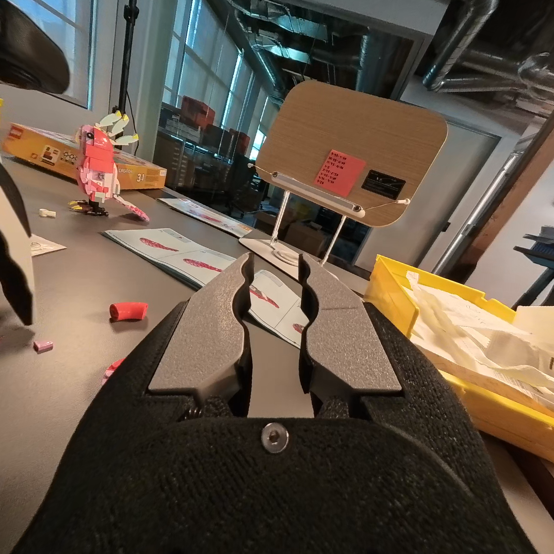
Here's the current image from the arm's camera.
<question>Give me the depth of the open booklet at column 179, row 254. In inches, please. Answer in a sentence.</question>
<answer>The distance between the lens and the open booklet at column 179, row 254 is 14.1 in.</answer>
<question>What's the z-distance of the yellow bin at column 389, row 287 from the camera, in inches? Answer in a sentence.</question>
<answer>From where the picture was taken, the yellow bin at column 389, row 287 is about 12.9 in away.</answer>
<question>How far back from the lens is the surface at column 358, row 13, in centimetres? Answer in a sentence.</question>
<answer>The surface at column 358, row 13 is at a depth of 214.7 cm.</answer>
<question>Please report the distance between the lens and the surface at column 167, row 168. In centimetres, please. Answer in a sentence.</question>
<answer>Seen from the camera, the surface at column 167, row 168 lies at a depth of 348.7 cm.</answer>
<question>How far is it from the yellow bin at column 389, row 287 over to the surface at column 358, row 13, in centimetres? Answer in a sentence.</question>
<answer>As the crow flies, the yellow bin at column 389, row 287 to the surface at column 358, row 13 is 310.8 cm.</answer>
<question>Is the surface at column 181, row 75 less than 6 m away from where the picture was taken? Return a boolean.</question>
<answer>True</answer>
